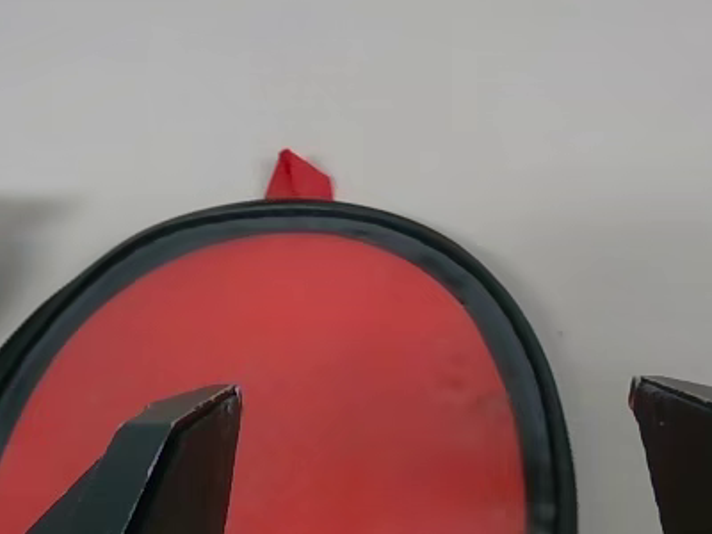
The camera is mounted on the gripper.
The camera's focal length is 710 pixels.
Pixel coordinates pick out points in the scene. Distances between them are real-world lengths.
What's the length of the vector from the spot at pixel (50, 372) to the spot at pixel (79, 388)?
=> Around 11 mm.
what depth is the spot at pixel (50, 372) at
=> Around 211 mm.
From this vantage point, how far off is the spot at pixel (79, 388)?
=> Around 207 mm.
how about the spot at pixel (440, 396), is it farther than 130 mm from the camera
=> Yes.
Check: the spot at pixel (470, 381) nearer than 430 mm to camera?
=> Yes.
